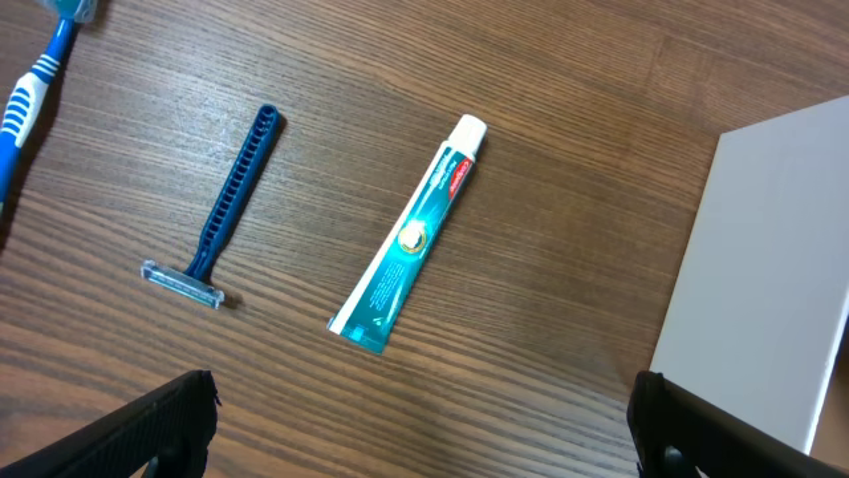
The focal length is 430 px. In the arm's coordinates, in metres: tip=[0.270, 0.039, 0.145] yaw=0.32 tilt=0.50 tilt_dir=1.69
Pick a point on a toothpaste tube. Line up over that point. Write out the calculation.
Toothpaste tube: at (364, 320)
Spot straight below the gripper: (394, 306)
Gap right in the picture ≈ -0.017 m
Gap up in the picture ≈ -0.008 m
Picture right, in the arm's axes = (cos(yaw), sin(yaw)) = (cos(0.32), sin(0.32)) = (0.949, 0.315)
Picture up, in the arm's axes = (-sin(yaw), cos(yaw)) = (-0.315, 0.949)
Move = gap right * picture right + gap up * picture up = -0.017 * (0.949, 0.315) + (-0.008) * (-0.315, 0.949) = (-0.014, -0.013) m
New position = tip + move = (0.270, 0.039) + (-0.014, -0.013) = (0.256, 0.026) m
Distance to move = sqrt((-0.014)^2 + (-0.013)^2) = 0.019 m
Lined up before moving (within 0.02 m)? 0.019 < 0.02, so yes
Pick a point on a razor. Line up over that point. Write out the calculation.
Razor: at (187, 283)
Spot straight below the gripper: (394, 306)
Gap right in the picture ≈ -0.108 m
Gap up in the picture ≈ 0.013 m
Picture right, in the arm's axes = (cos(yaw), sin(yaw)) = (cos(0.32), sin(0.32)) = (0.949, 0.315)
Picture up, in the arm's axes = (-sin(yaw), cos(yaw)) = (-0.315, 0.949)
Move = gap right * picture right + gap up * picture up = -0.108 * (0.949, 0.315) + 0.013 * (-0.315, 0.949) = (-0.107, -0.022) m
New position = tip + move = (0.270, 0.039) + (-0.107, -0.022) = (0.163, 0.017) m
Distance to move = sqrt((-0.107)^2 + (-0.022)^2) = 0.109 m
Lined up before moving (within 0.02 m)? 0.109 >= 0.02, so no
